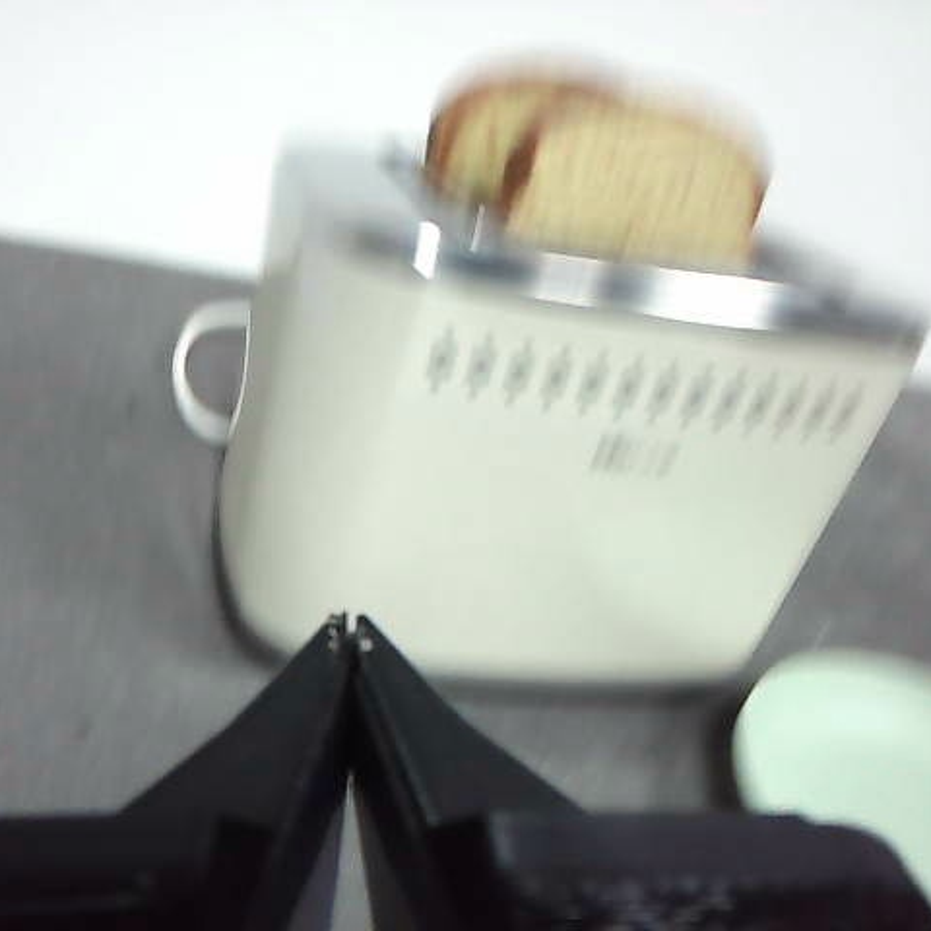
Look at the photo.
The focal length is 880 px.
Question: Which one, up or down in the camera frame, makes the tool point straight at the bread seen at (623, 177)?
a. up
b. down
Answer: a

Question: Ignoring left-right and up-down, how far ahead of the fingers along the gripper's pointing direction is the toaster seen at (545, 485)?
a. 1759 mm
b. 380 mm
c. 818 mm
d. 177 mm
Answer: d

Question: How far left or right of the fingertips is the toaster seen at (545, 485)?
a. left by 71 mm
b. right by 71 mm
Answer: b

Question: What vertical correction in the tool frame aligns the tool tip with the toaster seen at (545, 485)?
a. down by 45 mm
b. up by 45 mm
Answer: a

